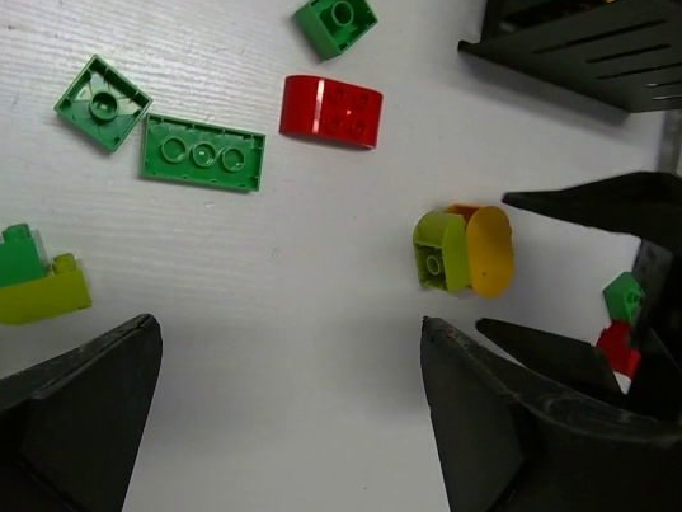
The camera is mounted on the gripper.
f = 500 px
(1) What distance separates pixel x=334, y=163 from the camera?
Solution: About 12.3 inches.
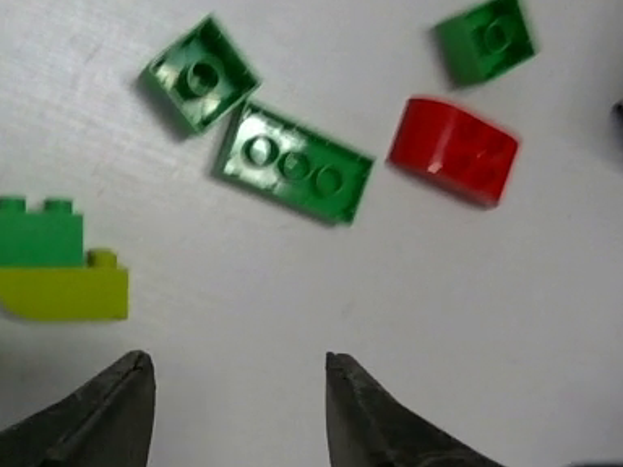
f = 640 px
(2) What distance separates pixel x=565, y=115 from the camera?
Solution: About 13.5 inches.
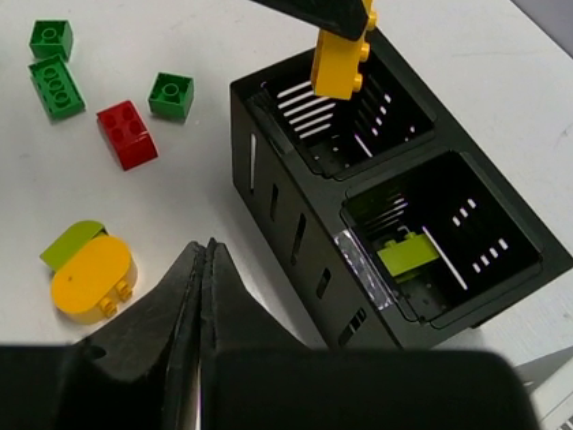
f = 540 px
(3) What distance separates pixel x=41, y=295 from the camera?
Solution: About 15.3 inches.
